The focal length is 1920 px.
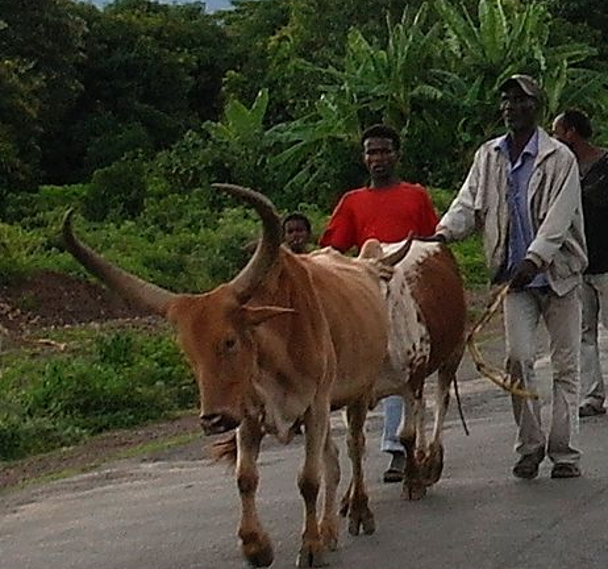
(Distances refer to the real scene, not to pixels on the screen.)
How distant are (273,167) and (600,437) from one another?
1068 inches

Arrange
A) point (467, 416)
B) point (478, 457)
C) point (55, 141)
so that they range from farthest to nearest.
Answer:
point (55, 141) > point (467, 416) > point (478, 457)

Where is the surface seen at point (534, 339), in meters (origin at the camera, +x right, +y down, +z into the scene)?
(1.20, 0.28, 10.13)

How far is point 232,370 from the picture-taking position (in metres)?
7.86

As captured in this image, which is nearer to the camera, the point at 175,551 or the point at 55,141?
the point at 175,551

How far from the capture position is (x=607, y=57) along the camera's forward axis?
60.2 m

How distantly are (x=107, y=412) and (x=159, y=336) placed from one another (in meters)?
4.29

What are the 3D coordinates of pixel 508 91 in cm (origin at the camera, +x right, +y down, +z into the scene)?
(105, -99, 986)

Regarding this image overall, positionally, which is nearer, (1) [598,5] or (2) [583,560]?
(2) [583,560]

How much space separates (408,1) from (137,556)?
145 ft

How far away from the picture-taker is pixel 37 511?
1148 cm

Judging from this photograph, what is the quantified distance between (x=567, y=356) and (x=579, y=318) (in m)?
0.23

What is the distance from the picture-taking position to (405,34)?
36286 mm

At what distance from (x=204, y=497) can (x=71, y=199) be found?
31.8 meters

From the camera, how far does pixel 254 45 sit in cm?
5973

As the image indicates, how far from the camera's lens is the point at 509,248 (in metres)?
9.99

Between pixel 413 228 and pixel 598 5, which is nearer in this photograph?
pixel 413 228

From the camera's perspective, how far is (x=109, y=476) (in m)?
13.0

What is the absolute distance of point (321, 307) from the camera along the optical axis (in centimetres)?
851

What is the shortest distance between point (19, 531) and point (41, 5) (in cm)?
4231

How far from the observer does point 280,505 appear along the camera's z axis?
1007 cm

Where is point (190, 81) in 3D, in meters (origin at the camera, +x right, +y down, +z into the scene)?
(-3.37, -6.03, 56.80)

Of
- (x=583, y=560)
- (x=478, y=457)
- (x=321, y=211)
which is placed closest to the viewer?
(x=583, y=560)
